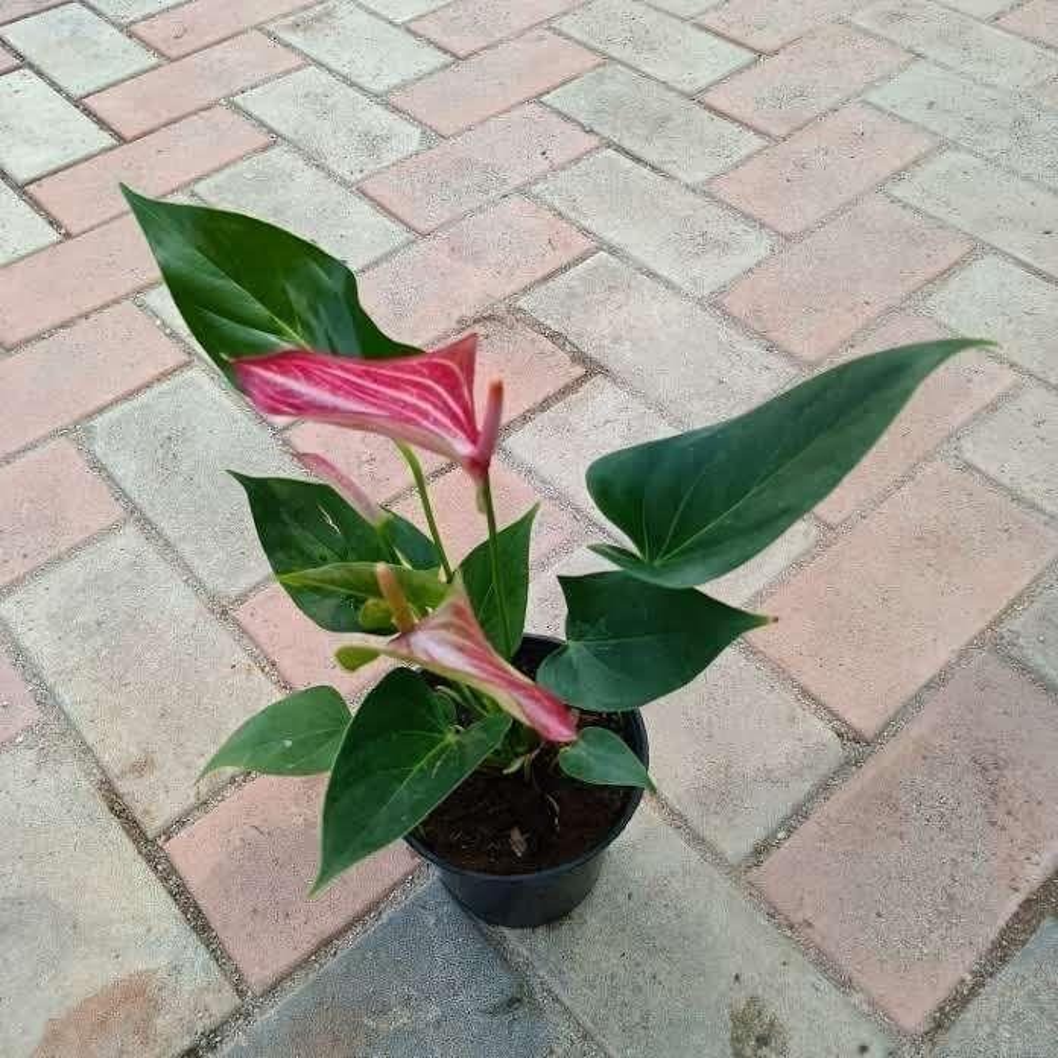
1. Which has the lower depth value, the black plastic pot at column 554, row 879 or the pink anthurium flower at column 385, row 395?
Closer: the pink anthurium flower
2. The length of the paving brick at column 687, row 964 is what in millimeters?
My estimate is 217 mm.
3. how wide would u say the pink paver at column 903, row 595 is
Report lengths in millimeters.
It measures about 101 mm.
4. Tell me the distance between the green leaf at column 753, row 467 and the pink paver at column 903, row 595. Report lengths in millimeters.
About 443 mm, straight-line.
5. Is the width of the paving brick at column 687, row 964 above 63 mm?
Yes
6. longest dimension the pink anthurium flower at column 385, row 395
Report lengths in millimeters.
close to 102 mm
7. What's the z-distance of the green leaf at column 753, row 467 from the camera in millimeters?
Estimated at 739 mm.
8. From end to end, how long is the green leaf at column 753, row 467 in millimeters?
It comes to about 179 mm.
